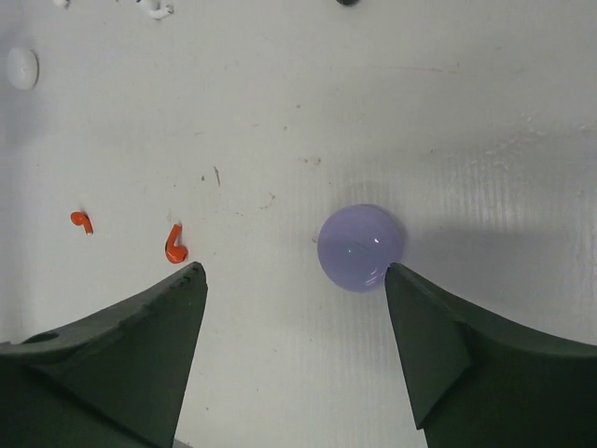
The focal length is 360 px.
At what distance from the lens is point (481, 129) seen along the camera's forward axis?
7.06 inches

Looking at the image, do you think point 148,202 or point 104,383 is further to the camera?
point 148,202

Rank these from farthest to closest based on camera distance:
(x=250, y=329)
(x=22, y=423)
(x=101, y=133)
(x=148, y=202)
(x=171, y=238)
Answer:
(x=101, y=133)
(x=148, y=202)
(x=171, y=238)
(x=250, y=329)
(x=22, y=423)

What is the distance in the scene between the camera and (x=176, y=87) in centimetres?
30.2

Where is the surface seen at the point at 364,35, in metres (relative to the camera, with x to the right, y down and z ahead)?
(0.038, -0.111, 0.210)

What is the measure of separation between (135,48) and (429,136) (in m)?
0.284

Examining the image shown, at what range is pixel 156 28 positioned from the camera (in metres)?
0.313

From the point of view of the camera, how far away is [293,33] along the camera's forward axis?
0.777ft

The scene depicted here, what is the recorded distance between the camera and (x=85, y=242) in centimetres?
39.7

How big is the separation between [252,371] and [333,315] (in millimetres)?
87

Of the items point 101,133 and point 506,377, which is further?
point 101,133

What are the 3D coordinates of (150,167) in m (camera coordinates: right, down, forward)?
(-0.135, -0.053, 0.326)

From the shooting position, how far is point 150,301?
9.9 centimetres

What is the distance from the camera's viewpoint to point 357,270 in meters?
0.199

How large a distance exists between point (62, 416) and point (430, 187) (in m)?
0.181

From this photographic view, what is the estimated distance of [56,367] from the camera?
2.27 inches

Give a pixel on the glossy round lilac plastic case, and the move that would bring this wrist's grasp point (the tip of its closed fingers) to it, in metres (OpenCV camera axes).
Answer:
(360, 247), offset (0.034, -0.006, 0.048)

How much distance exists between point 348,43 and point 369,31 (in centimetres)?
1.4
